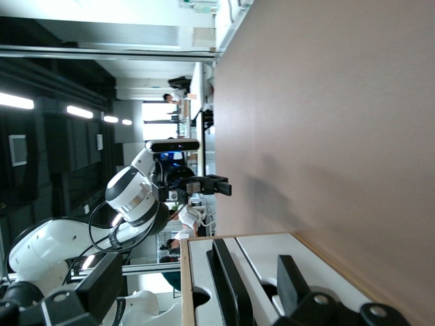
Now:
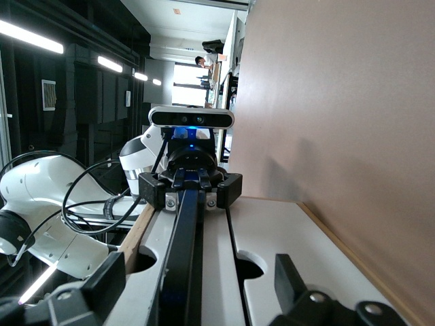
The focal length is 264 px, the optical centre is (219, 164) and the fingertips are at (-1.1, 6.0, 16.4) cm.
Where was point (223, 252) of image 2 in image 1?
[252, 281]
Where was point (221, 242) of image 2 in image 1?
[247, 275]
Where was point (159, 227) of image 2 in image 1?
[199, 270]
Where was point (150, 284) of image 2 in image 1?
[215, 311]
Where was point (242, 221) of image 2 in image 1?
[252, 250]
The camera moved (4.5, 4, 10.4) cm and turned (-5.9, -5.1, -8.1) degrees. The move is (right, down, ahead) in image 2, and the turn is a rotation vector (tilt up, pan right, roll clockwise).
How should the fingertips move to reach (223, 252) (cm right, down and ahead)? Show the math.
Match in image 1: (252, 281)
Lens distortion: small
Without the rotation = (252, 281) rotated by (5.9, 5.1, 8.1) degrees = (260, 256)
Shift in x = 260 - 223 = 37 px
Pixels from centre = 260 - 219 = 41 px
Depth = (focal length * move right - pixels from centre * move ahead) / shift = (264 * 4.5 - 41 * 10.4) / 37 = (1188 - 426.4) / 37 = 761.6 / 37 = 20.6 cm
Right of the camera = (x - centre x) * depth / focal length = (223 - 219) * 20.6 / 264 = 0.3 cm
Down from the camera = (y - centre y) * depth / focal length = (252 - 164) * 20.6 / 264 = 6.9 cm
Offset = (right, down, depth) - fingertips = (0.3, 6.9, 20.6) - (-1.1, 6.0, 16.4) = (1.4, 0.9, 4.2) cm
Between the fingers? no
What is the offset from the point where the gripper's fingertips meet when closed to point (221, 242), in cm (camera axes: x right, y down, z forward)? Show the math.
Match in image 1: (247, 275)
Lens distortion: small
Without the rotation = (247, 275) rotated by (5.9, 5.1, 8.1) degrees = (256, 250)
Shift in x = 256 - 221 = 35 px
Pixels from centre = 256 - 219 = 37 px
Depth = (focal length * move right - pixels from centre * move ahead) / shift = (264 * 4.5 - 37 * 10.4) / 35 = (1188 - 384.8) / 35 = 803.2 / 35 = 22.9 cm
Right of the camera = (x - centre x) * depth / focal length = (221 - 219) * 22.9 / 264 = 0.2 cm
Down from the camera = (y - centre y) * depth / focal length = (242 - 164) * 22.9 / 264 = 6.8 cm
Offset = (right, down, depth) - fingertips = (0.2, 6.8, 22.9) - (-1.1, 6.0, 16.4) = (1.3, 0.8, 6.5) cm
Between the fingers? no
